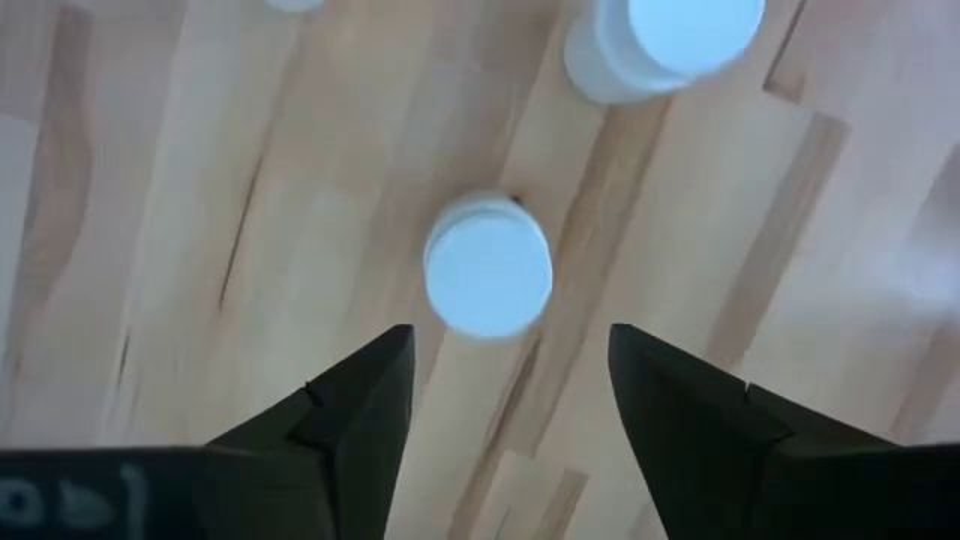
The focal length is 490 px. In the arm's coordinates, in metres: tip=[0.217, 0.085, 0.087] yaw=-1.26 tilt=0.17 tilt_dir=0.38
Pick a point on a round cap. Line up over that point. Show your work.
Round cap: pixel (488, 252)
Where the gripper would land: (516, 318)
Error right in the picture ≈ -0.008 m
Error up in the picture ≈ 0.018 m
Picture right, in the arm's axes = (cos(yaw), sin(yaw)) = (cos(-1.26), sin(-1.26)) = (0.306, -0.952)
Picture up, in the arm's axes = (-sin(yaw), cos(yaw)) = (0.952, 0.306)
Move = error right × picture right + error up × picture up = -0.008 × (0.306, -0.952) + 0.018 × (0.952, 0.306) = (0.015, 0.013) m
Target = tip + move = (0.217, 0.085) + (0.015, 0.013) = (0.232, 0.098) m
Distance to move = √(0.015² + 0.013²) = 0.01985 m
Lined up to begin with (within 0.02 m)? 0.01985 < 0.02, so yes
